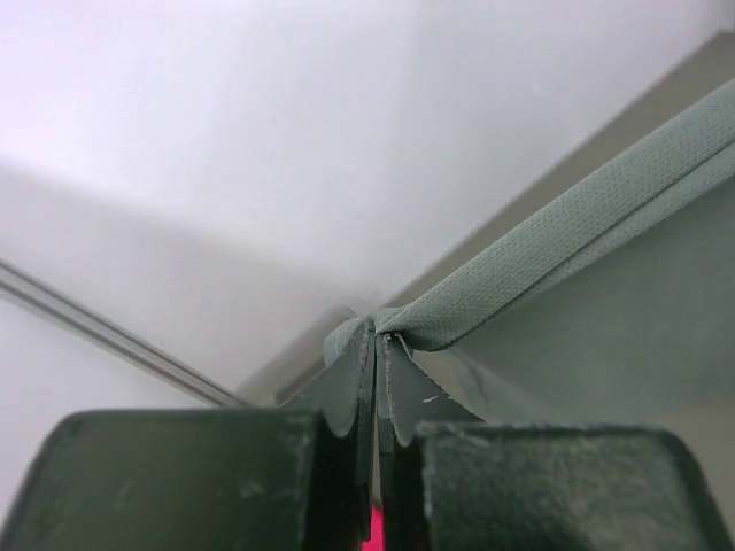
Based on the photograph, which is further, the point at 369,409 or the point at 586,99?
the point at 586,99

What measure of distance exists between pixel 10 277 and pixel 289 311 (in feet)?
1.312

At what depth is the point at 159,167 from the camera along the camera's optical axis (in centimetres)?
60.2

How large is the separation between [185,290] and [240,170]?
0.215 m

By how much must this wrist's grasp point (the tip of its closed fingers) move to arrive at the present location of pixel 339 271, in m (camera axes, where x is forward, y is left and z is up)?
(0.649, 0.061, 0.028)

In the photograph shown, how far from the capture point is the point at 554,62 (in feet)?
2.443

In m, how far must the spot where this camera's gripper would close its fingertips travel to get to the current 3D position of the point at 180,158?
0.558

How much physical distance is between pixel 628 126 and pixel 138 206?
2.758ft

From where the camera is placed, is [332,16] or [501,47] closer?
[332,16]

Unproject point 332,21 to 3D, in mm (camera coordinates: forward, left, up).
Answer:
(592, 54, 339)

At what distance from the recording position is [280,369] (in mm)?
857

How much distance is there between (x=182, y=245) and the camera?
0.668 metres

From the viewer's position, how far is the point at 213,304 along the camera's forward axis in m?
0.739

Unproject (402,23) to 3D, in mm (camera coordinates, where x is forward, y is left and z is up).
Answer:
(625, -41, 355)

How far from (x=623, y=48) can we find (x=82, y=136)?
2.838 feet

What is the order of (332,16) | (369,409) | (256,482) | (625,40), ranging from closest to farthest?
(256,482), (369,409), (332,16), (625,40)

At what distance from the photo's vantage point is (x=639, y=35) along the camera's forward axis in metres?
0.779

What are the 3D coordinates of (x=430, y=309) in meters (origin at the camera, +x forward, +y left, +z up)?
(0.137, -0.017, -0.010)

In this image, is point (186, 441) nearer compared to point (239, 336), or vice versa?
point (186, 441)

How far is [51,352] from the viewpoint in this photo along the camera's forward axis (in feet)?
1.883

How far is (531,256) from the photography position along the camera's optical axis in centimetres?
12.8

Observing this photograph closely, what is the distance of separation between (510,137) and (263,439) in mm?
836

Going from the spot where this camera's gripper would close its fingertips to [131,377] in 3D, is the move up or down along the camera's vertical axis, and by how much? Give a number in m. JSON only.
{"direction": "down", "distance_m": 0.134}

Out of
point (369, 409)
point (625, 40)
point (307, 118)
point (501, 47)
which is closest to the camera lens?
point (369, 409)

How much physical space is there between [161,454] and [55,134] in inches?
25.78

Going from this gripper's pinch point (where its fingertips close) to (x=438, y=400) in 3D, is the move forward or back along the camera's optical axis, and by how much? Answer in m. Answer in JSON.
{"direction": "back", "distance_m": 0.065}

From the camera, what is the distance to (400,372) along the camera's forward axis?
3.89 inches
